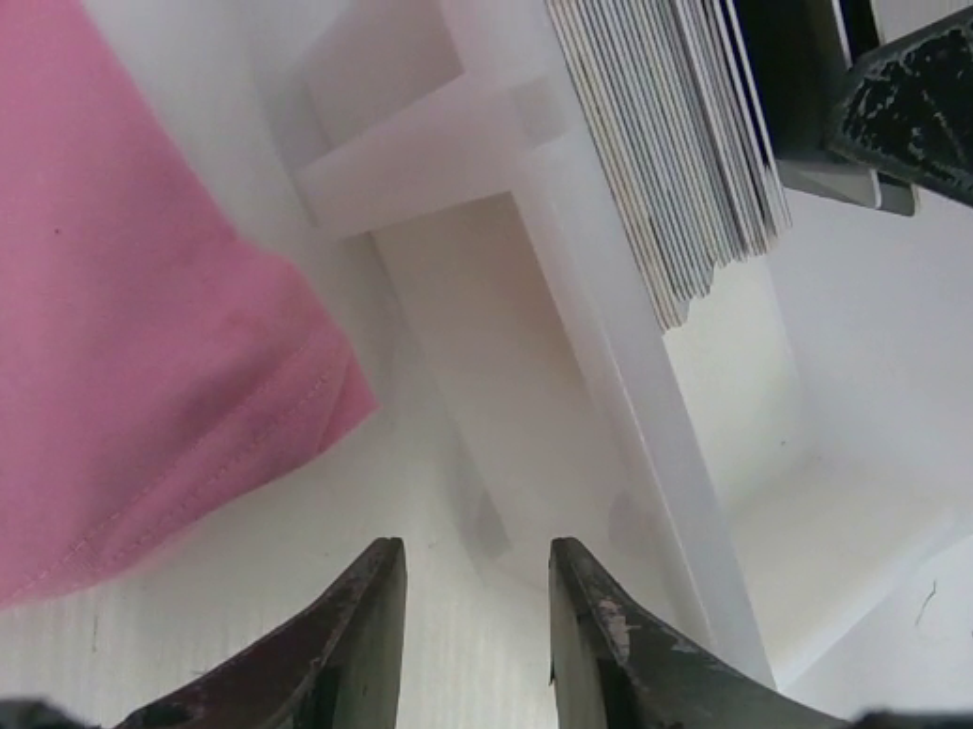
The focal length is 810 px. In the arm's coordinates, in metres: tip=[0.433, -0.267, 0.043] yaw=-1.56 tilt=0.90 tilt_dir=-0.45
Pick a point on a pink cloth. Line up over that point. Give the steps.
Pink cloth: pixel (6, 365)
Going straight down, the gripper lands at: (405, 525)
Offset right in the image ≈ -0.074 m
Offset up in the image ≈ 0.036 m
Image right, in the arm's axes = (cos(yaw), sin(yaw)) = (cos(-1.56), sin(-1.56)) = (0.011, -1.000)
Image up, in the arm's axes = (-sin(yaw), cos(yaw)) = (1.000, 0.011)
Move = offset right × image right + offset up × image up = -0.074 × (0.011, -1.000) + 0.036 × (1.000, 0.011) = (0.035, 0.074) m
Target = tip + move = (0.433, -0.267) + (0.035, 0.074) = (0.468, -0.193) m
Length of the move = √(0.035² + 0.074²) = 0.082 m
Lined up to begin with (within 0.02 m)? 0.082 ≥ 0.02, so no
